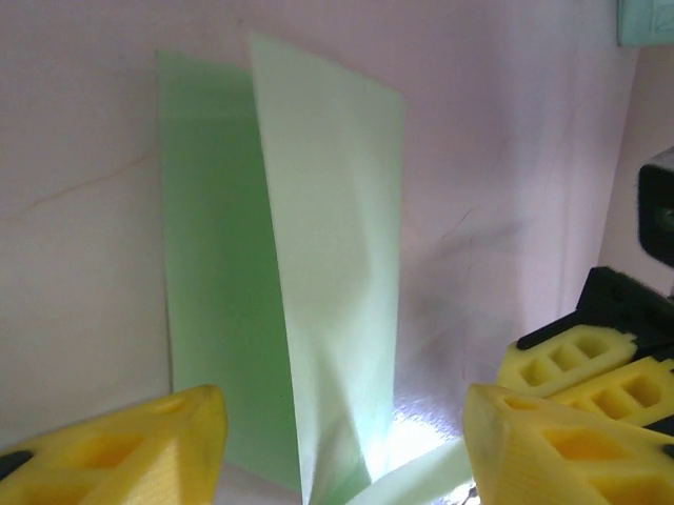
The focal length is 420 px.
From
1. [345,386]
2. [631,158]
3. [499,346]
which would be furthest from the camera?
[631,158]

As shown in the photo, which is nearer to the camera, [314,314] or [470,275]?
[314,314]

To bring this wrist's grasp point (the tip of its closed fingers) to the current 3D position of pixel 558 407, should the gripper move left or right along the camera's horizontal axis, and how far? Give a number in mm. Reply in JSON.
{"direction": "right", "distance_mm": 40}

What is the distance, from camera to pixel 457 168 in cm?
20.3

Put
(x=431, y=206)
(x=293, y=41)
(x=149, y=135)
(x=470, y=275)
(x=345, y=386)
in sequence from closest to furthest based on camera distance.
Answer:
1. (x=149, y=135)
2. (x=293, y=41)
3. (x=345, y=386)
4. (x=431, y=206)
5. (x=470, y=275)

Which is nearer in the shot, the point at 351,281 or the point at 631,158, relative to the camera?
the point at 351,281

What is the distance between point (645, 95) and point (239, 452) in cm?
68.1

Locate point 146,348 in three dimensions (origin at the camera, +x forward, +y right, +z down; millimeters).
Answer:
(100, -46, 24)

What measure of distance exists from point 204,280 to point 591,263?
57.9cm

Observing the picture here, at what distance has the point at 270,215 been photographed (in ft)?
0.394

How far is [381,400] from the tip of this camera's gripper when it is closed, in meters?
0.103

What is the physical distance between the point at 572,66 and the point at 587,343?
0.253 metres

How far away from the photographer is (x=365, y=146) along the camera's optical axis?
14.7 cm

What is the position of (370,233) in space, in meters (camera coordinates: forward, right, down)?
(0.157, 0.012, -0.007)

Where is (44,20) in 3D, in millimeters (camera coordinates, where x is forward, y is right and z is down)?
(73, -52, -41)

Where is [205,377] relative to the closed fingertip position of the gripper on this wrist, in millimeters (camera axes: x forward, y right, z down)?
(21, -38, 0)

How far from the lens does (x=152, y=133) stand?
0.091 meters

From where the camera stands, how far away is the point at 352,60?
134mm

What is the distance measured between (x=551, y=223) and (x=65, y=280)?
0.364m

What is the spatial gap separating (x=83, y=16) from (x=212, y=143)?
3.5cm

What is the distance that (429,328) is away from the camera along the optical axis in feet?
0.705

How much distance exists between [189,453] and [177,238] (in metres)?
0.049

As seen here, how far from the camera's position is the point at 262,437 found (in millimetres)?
135

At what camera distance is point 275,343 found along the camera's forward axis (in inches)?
5.14

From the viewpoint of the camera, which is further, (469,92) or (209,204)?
(469,92)

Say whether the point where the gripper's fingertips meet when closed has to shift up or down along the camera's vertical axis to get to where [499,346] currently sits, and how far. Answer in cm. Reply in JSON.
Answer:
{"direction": "down", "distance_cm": 3.7}

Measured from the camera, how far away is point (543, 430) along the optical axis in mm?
69
